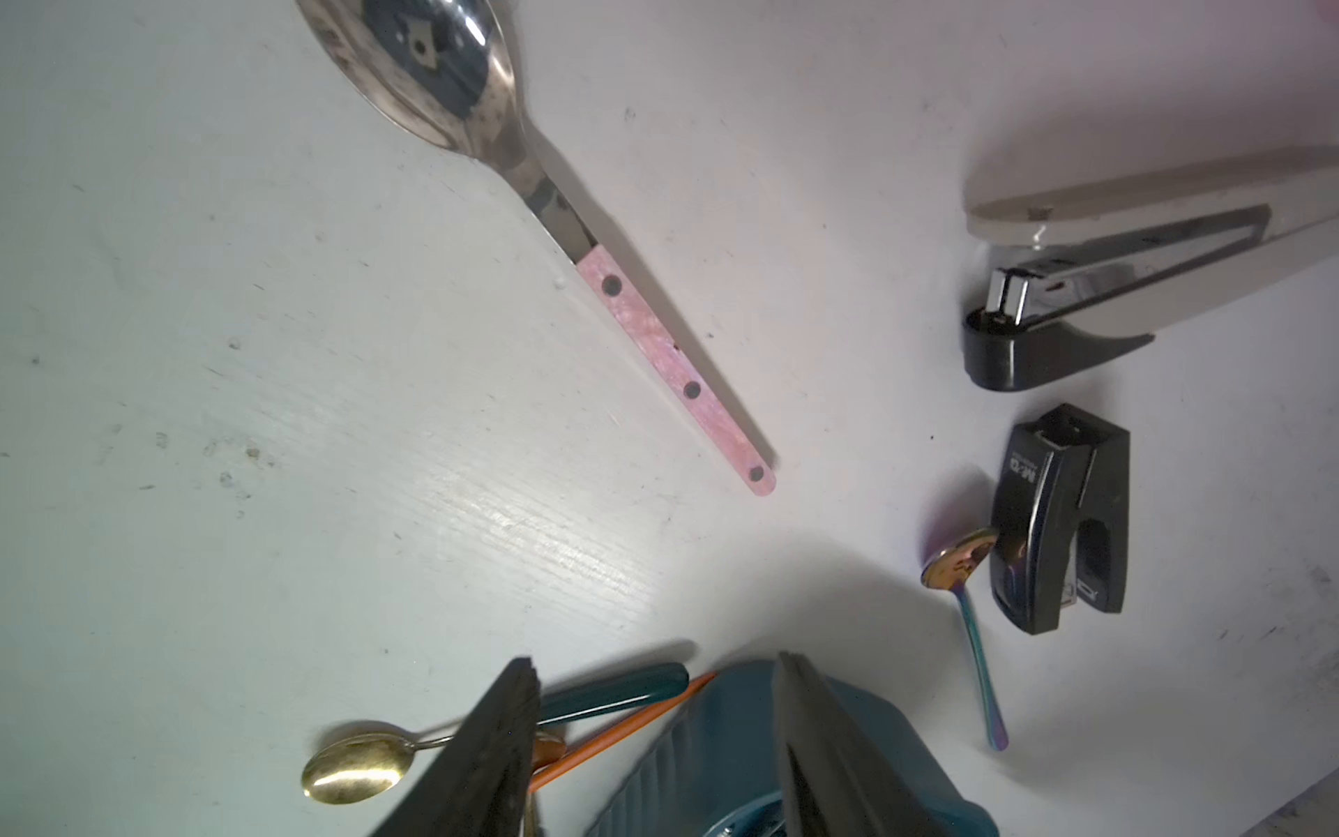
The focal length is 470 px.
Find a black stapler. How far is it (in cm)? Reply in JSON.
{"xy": [1062, 495], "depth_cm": 19.6}
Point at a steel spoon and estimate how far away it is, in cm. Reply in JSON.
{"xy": [425, 56], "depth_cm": 12.5}
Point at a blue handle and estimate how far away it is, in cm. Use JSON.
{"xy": [653, 684], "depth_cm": 22.4}
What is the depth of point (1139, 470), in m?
0.232
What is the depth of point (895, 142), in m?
0.158
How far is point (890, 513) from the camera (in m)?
0.218
